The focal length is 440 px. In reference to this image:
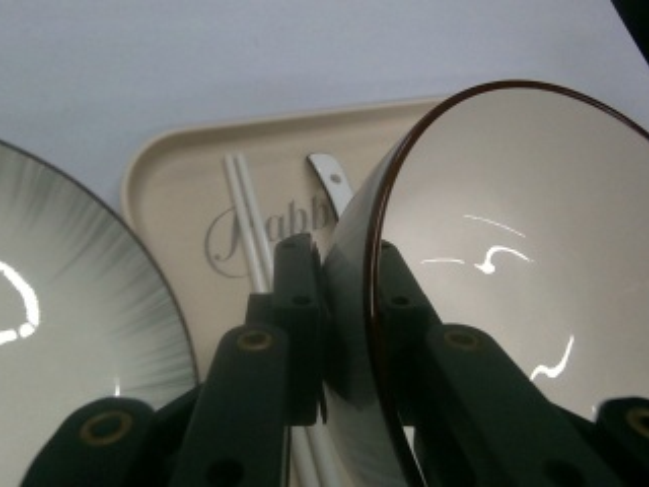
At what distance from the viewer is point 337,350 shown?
8.4 cm

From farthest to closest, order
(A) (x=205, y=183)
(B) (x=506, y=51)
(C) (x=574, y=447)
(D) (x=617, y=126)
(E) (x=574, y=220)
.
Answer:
1. (B) (x=506, y=51)
2. (A) (x=205, y=183)
3. (E) (x=574, y=220)
4. (D) (x=617, y=126)
5. (C) (x=574, y=447)

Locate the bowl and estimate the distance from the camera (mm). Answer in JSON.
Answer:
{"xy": [550, 295], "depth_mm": 175}

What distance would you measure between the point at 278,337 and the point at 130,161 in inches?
4.97

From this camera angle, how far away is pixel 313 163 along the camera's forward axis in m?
0.22

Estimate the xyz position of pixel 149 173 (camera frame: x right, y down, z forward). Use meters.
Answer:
(-0.073, -0.029, 0.176)

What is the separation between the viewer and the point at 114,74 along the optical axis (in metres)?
0.19

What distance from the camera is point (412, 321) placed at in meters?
0.08

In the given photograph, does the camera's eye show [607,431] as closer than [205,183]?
Yes

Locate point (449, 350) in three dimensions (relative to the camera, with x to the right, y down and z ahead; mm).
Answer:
(19, 16, 69)

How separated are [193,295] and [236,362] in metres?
0.12

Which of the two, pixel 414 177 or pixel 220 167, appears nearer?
pixel 414 177

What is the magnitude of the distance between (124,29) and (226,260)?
0.12 metres

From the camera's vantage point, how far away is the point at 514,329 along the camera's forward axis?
17.8 cm

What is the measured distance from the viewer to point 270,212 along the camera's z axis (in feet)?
0.67

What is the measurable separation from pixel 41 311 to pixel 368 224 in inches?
4.72

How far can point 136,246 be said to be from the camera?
0.461 feet

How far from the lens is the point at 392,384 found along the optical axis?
0.245 feet
